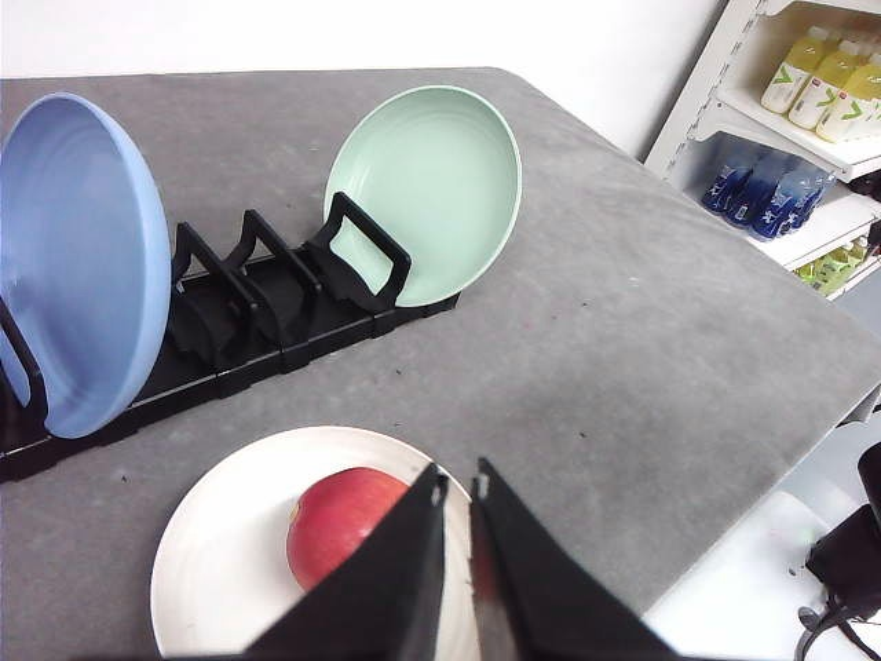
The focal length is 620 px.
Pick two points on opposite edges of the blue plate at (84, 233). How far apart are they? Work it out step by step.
Physical size ≈ 18.7 cm
Opposite edges: (85, 101), (85, 434)
Apparent size = 434 − 101 = 333 px
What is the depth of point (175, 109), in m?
0.727
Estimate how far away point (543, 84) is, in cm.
129.2
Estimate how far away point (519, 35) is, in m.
1.157
